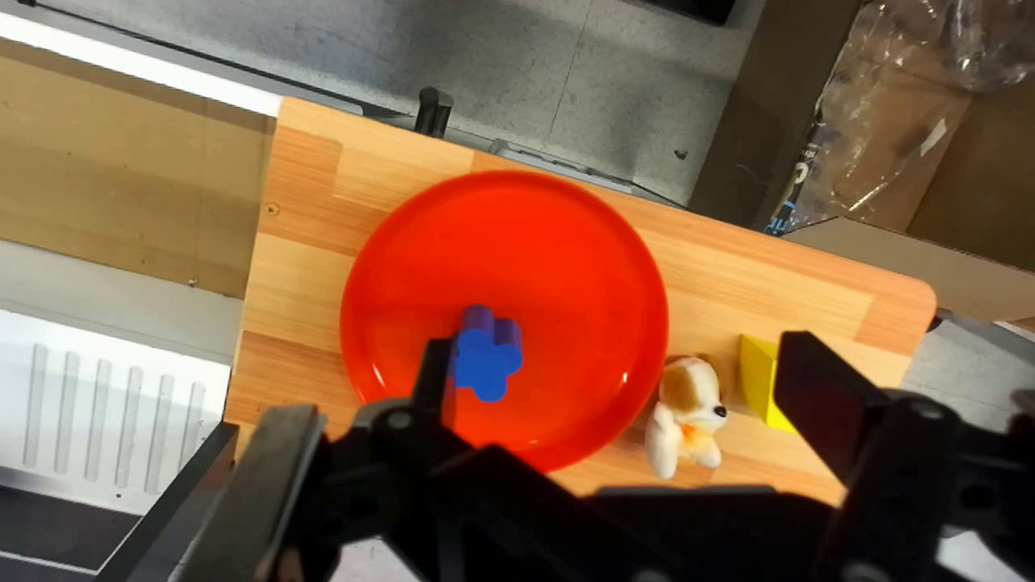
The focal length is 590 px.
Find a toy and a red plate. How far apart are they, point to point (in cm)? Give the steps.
Toy: pixel (688, 417), depth: about 34.0 cm
Red plate: pixel (504, 241), depth: about 33.3 cm
Difference across the image: about 14.5 cm
Depth difference = 34.0 - 33.3 = 0.7 cm
Total distance = sqrt(difference across the image^2 + depth difference^2) = sqrt(14.5^2 + 0.7^2) = 14.5 cm
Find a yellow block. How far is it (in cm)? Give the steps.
Pixel: (756, 350)
Edge pixels: (753, 338), (772, 426)
Size in the image = sqrt((772 - 753)^2 + (426 - 338)^2) = 90 px
Physical size: about 5.1 cm
Distance = focal length * physical size / size in the image = 590 * 5.1 / 90 = 33.4 cm
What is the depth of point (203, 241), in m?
0.430
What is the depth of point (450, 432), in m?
0.111
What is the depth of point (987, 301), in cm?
73.1
